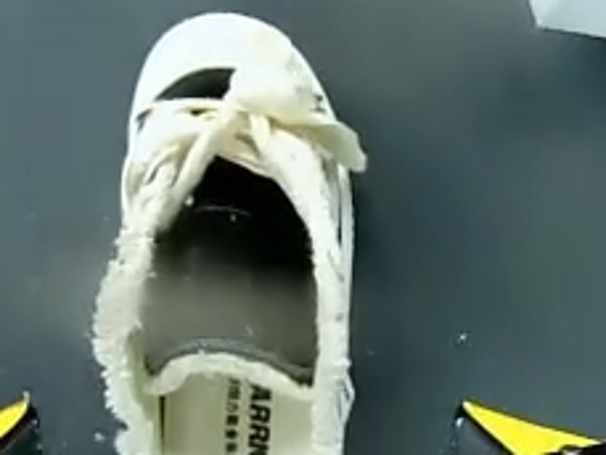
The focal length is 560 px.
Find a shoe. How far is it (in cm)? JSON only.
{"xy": [223, 305], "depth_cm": 18.0}
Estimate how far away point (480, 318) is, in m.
0.256
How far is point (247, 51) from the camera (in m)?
0.227
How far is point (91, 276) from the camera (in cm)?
25.6
